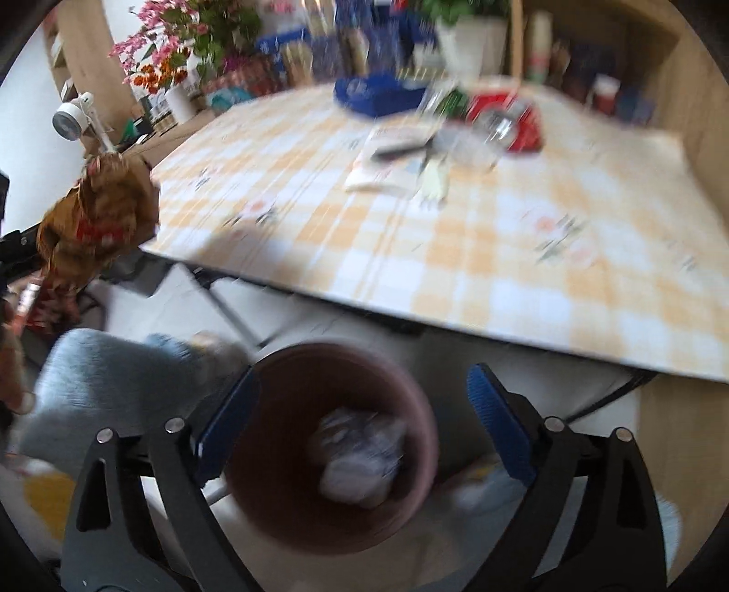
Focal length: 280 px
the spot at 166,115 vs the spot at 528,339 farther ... The spot at 166,115
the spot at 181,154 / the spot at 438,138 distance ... 54.7 centimeters
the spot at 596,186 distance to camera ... 22.0 centimeters
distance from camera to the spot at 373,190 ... 24.8 centimeters
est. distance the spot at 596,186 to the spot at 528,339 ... 23.2 centimeters
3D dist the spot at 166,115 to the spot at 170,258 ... 128.5 centimeters
